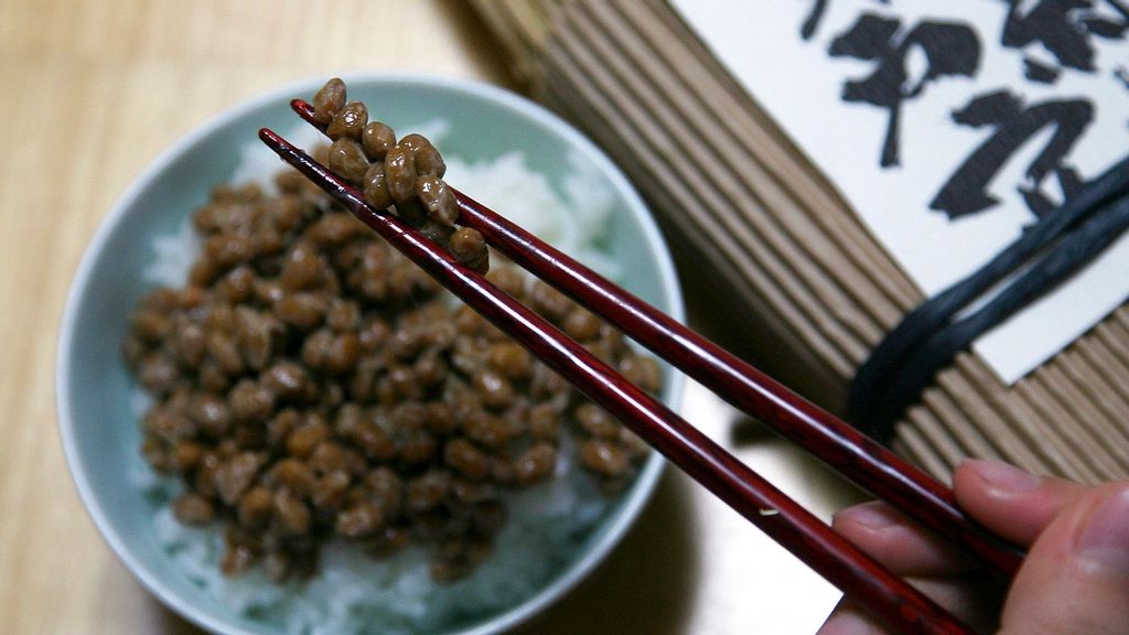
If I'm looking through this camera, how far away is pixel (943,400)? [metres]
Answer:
Roughly 0.295 m.
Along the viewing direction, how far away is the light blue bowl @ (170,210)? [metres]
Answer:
It's about 0.333 m away.
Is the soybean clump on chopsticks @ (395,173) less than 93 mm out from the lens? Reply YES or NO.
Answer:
NO
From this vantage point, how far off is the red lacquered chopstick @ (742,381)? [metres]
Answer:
Depth: 0.224 m.
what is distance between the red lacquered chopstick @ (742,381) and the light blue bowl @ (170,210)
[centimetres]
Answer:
I get 16.2 cm.
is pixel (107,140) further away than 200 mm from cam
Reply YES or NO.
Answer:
YES
